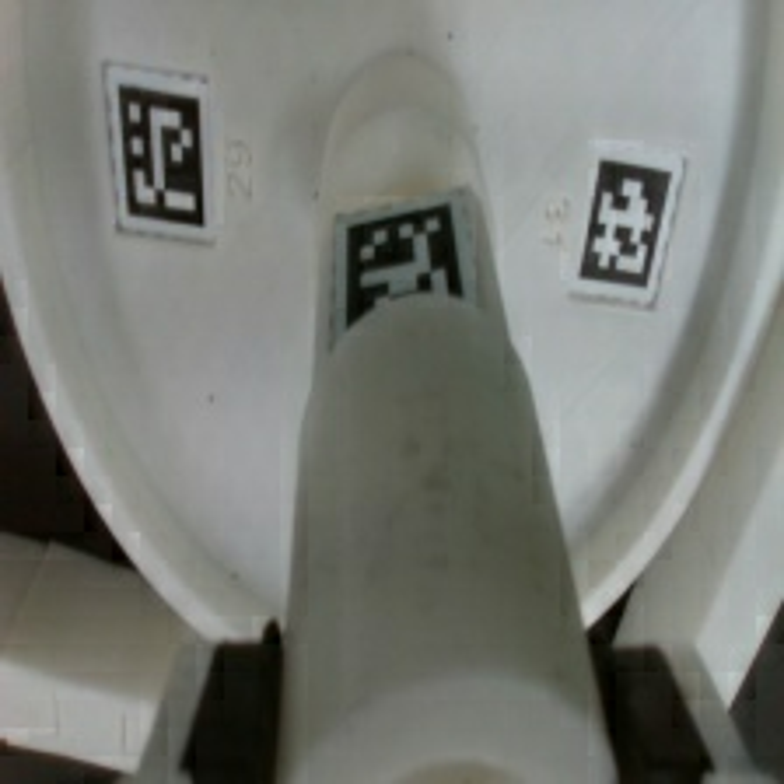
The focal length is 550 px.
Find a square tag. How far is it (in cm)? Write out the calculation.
Position in the image: (159, 124)
Opposite edges: (113, 152), (211, 152)
Size in the image = 211 - 113 = 98 px
Real size ≈ 2.5 cm
Distance = focal length × real size / size in the image = 550 × 2.5 / 98 = 14.0 cm
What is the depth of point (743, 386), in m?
0.153
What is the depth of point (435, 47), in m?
0.137
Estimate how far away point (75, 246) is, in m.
0.148
